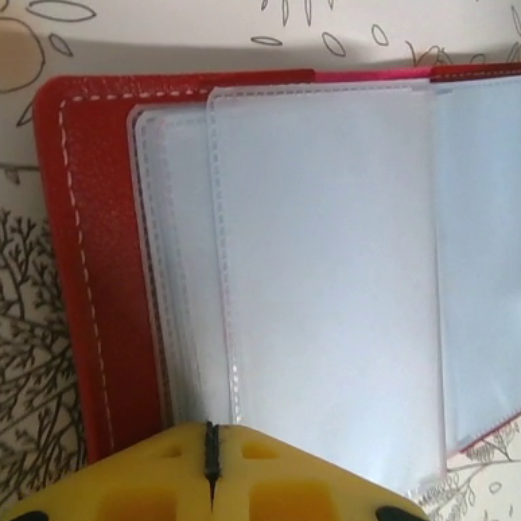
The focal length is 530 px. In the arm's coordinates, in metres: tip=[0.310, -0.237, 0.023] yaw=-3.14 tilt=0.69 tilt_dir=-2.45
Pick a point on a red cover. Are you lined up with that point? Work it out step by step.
Red cover: pixel (81, 116)
Spot straight below the gripper: (183, 434)
Error right in the picture ≈ -0.024 m
Error up in the picture ≈ 0.056 m
Picture right, in the arm's axes = (cos(yaw), sin(yaw)) = (cos(-3.14), sin(-3.14)) = (-1.000, -0.002)
Picture up, in the arm's axes = (-sin(yaw), cos(yaw)) = (0.002, -1.000)
Move = error right * picture right + error up * picture up = -0.024 * (-1.000, -0.002) + 0.056 * (0.002, -1.000) = (0.024, -0.056) m
New position = tip + move = (0.310, -0.237) + (0.024, -0.056) = (0.334, -0.293) m
Length of the move = sqrt(0.024^2 + (-0.056)^2) = 0.061 m
Lined up (within 0.02 m)? 0.061 >= 0.02, so no
